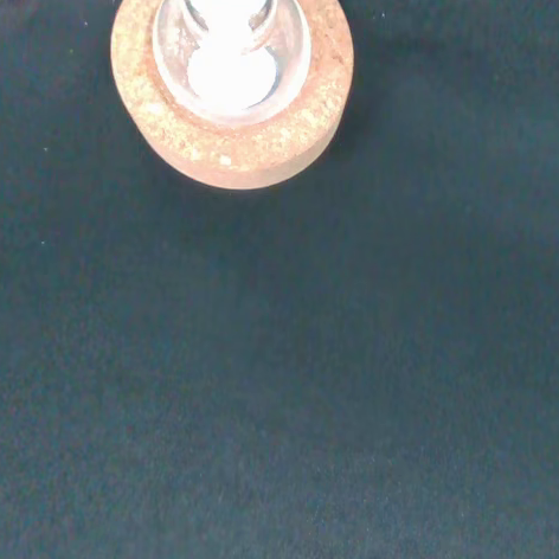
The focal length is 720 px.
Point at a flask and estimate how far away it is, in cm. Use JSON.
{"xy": [235, 44], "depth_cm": 21.4}
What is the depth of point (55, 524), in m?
0.242
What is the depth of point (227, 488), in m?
0.249
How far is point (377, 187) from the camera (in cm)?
26.6
